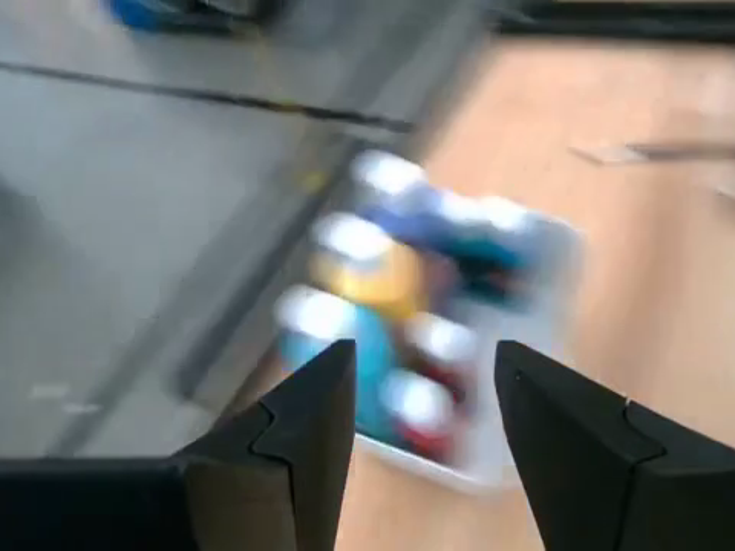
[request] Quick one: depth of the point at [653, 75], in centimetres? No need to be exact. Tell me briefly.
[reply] The z-distance from the camera to the point at [653, 75] is 54 cm.
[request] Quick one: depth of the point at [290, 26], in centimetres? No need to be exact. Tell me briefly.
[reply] The z-distance from the camera to the point at [290, 26] is 280 cm.
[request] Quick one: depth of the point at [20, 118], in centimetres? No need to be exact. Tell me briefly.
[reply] The z-distance from the camera to the point at [20, 118] is 293 cm.
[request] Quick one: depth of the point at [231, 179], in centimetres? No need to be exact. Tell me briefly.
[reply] The z-distance from the camera to the point at [231, 179] is 209 cm.
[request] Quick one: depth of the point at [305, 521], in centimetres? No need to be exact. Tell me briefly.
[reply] The z-distance from the camera to the point at [305, 521] is 7 cm.
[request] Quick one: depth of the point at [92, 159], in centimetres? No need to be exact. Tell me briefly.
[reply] The z-distance from the camera to the point at [92, 159] is 247 cm.
